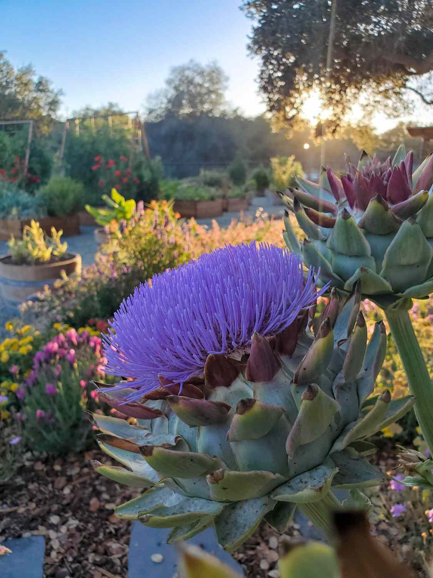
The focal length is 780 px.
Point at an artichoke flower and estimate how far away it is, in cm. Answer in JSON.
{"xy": [240, 395], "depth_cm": 37.4}
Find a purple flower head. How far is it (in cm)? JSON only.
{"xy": [205, 313], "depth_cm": 39.1}
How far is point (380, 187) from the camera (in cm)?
42.8
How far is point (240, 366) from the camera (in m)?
0.380
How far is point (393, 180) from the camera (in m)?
0.420
